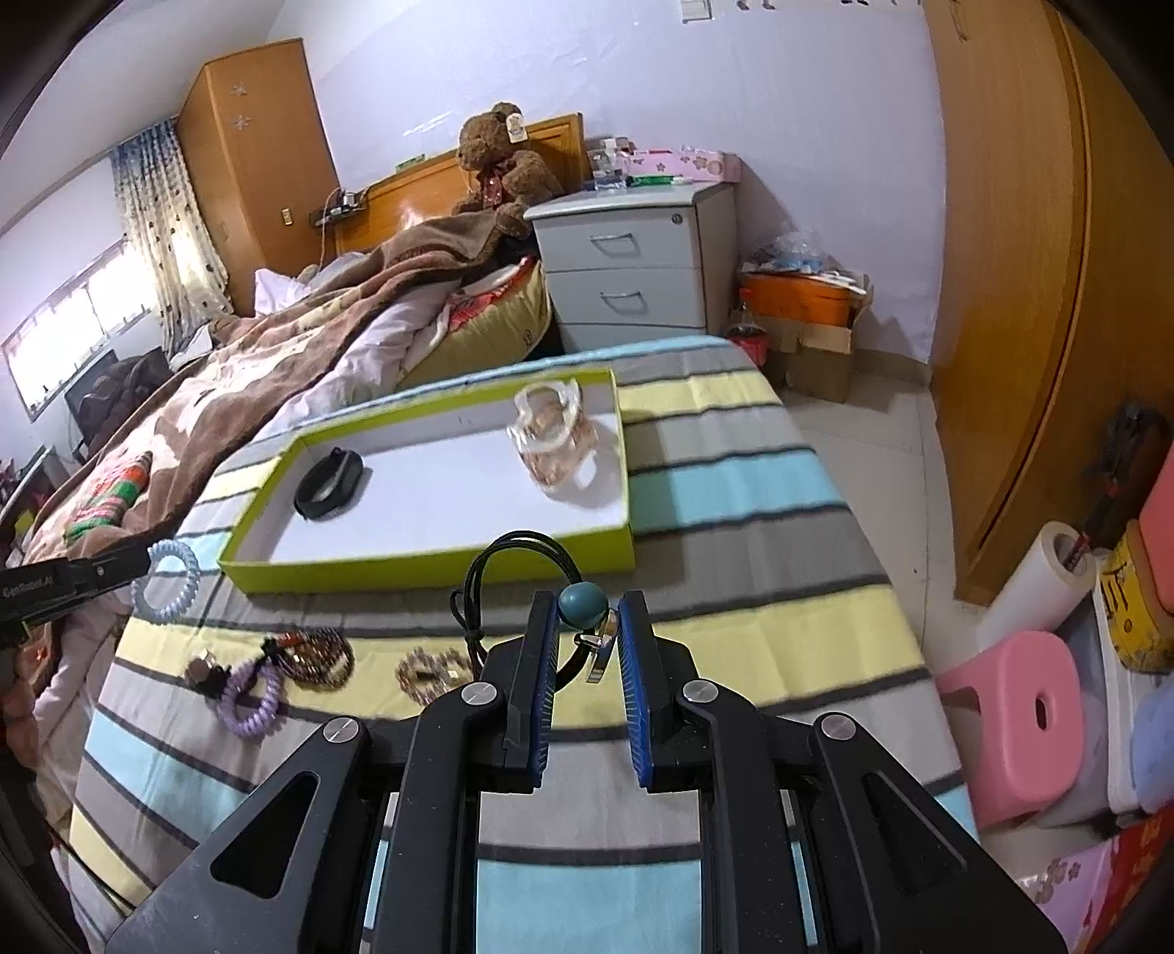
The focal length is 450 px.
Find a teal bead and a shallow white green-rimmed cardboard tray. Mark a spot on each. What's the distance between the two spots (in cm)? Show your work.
Teal bead: pixel (580, 604), depth ~ 12.0 cm
Shallow white green-rimmed cardboard tray: pixel (446, 481), depth ~ 29.4 cm
Difference across the image ~ 9.9 cm
Depth difference = 29.4 - 12.0 = 17.4 cm
Straight-line distance = sqrt(difference across the image**2 + depth difference**2) = sqrt(9.9**2 + 17.4**2) = 20.0 cm
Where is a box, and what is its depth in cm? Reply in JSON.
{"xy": [695, 164], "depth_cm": 89.1}
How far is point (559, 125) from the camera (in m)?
1.017
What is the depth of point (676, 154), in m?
0.908
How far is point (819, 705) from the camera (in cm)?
14.7
